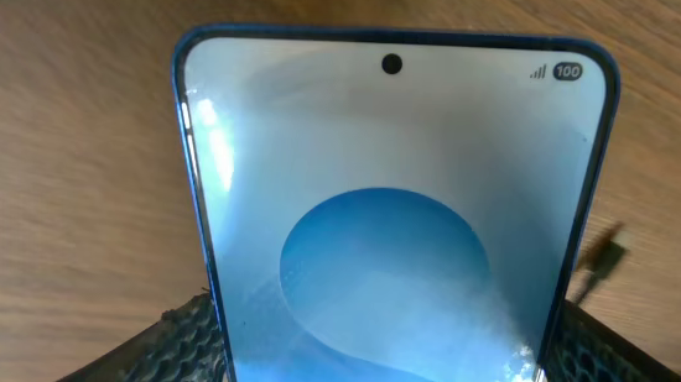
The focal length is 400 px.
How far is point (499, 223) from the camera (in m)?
0.077
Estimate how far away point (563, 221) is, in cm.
7.6
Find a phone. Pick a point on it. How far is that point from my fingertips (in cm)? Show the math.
Where the fingertips would meet: pixel (389, 319), depth: about 9.5 cm
Phone: pixel (394, 150), depth: about 7.1 cm
Ahead = object depth - fingertip depth = 7.1 - 9.5 = -2.4 cm
Right of the fingertips: about 0.1 cm
Down from the fingertips: about -3.9 cm
Straight-line distance = sqrt(ahead^2 + right^2 + down^2) = sqrt((-2.4)^2 + 0.1^2 + (-3.9)^2) = 4.6 cm
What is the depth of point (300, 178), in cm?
7.3
